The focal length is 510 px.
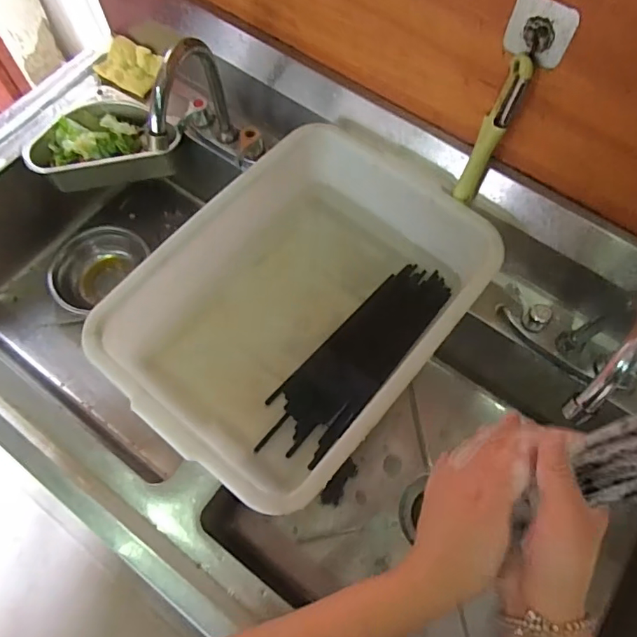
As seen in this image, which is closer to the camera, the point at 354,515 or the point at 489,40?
the point at 489,40

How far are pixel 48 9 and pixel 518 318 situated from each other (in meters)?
1.651

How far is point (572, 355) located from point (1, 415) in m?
0.664

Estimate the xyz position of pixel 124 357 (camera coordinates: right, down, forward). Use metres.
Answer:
(-0.210, 0.042, 0.553)

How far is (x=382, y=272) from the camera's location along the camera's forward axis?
0.663 metres

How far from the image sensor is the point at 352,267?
26.09 inches

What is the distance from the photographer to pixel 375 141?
655mm

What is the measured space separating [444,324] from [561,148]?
0.737 ft

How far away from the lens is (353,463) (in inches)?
28.50

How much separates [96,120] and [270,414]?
1.739ft

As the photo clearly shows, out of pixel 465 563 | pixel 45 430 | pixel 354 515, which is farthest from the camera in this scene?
pixel 354 515

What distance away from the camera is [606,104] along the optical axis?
1.563 feet

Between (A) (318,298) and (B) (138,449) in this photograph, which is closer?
(A) (318,298)

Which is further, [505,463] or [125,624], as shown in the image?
[125,624]

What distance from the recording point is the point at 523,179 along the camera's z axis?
0.587 meters

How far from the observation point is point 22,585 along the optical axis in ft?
3.766

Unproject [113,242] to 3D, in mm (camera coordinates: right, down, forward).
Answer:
(-332, -123, 825)

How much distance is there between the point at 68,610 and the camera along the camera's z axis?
1.200 metres

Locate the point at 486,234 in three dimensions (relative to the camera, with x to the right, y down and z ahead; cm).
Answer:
(19.3, -9.6, 58.3)

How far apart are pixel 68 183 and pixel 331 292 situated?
454mm

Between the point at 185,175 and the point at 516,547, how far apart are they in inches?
28.50

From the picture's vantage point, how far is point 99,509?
54.3cm

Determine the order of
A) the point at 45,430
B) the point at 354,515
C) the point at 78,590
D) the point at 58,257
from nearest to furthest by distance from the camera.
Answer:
the point at 45,430, the point at 354,515, the point at 58,257, the point at 78,590
